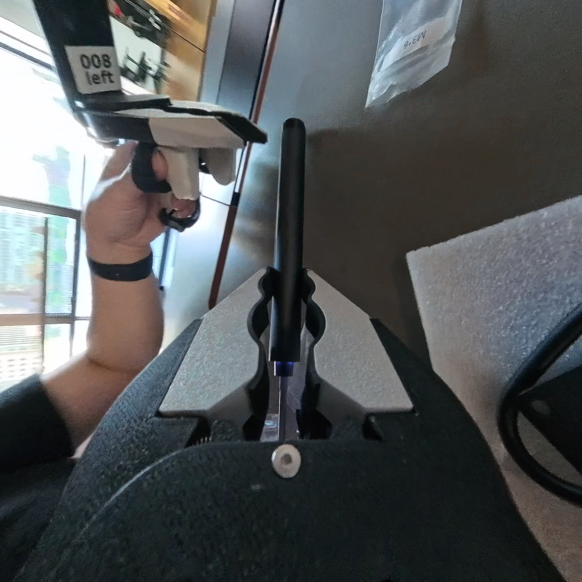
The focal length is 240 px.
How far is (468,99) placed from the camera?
0.309ft

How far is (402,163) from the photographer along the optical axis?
11.4 centimetres

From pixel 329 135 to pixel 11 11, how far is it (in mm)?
2857

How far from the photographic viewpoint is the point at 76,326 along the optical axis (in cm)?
292.4

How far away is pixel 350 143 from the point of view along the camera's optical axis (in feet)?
0.45

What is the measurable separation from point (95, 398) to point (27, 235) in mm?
3179

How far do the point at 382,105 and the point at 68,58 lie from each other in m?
0.23

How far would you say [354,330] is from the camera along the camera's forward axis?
89mm

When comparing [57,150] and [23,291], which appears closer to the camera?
[57,150]

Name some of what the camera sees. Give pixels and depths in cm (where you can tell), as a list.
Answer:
- black cable (508,426)
- slim black rod (288,220): 13.8 cm

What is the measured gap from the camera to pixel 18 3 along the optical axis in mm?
1563

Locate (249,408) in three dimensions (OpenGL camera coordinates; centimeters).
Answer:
(-1.2, -3.4, -7.2)

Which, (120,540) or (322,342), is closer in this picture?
(120,540)

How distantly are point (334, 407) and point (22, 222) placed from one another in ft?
11.47

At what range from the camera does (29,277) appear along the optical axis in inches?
98.91

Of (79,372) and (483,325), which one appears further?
(79,372)

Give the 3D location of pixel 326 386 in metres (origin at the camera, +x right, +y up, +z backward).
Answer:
(0.010, -0.027, -0.070)

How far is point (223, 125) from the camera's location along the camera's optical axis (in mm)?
158
